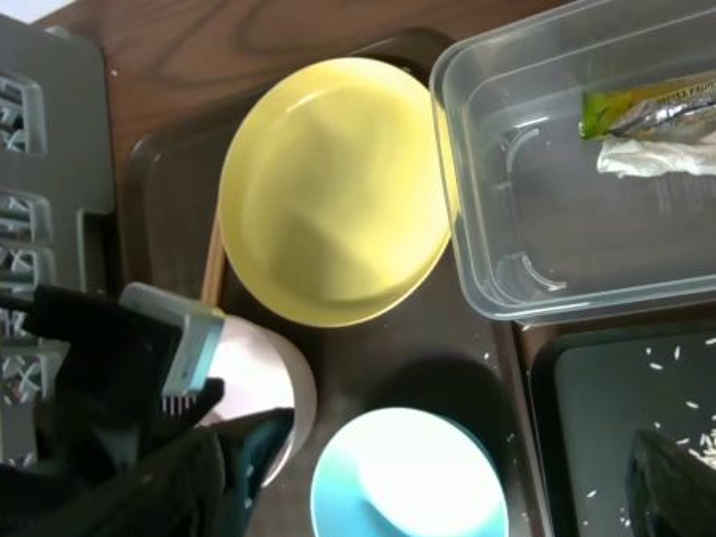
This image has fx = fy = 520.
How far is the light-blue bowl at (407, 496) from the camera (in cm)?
31.5
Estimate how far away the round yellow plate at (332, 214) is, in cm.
36.8
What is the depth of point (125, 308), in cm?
21.6
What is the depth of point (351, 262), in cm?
36.6
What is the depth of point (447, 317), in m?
0.341
